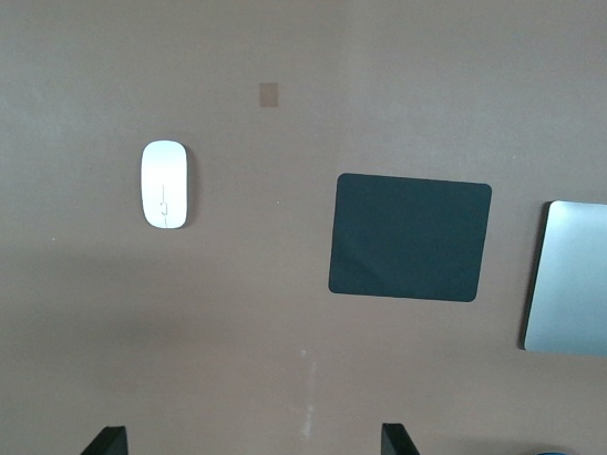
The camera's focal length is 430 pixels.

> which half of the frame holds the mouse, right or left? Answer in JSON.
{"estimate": "left"}
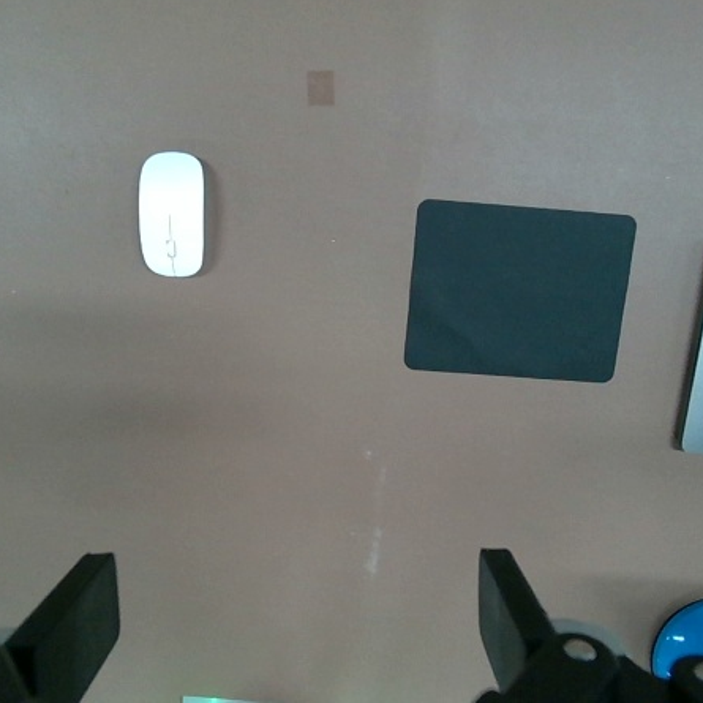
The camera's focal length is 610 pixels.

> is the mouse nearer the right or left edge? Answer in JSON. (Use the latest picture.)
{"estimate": "left"}
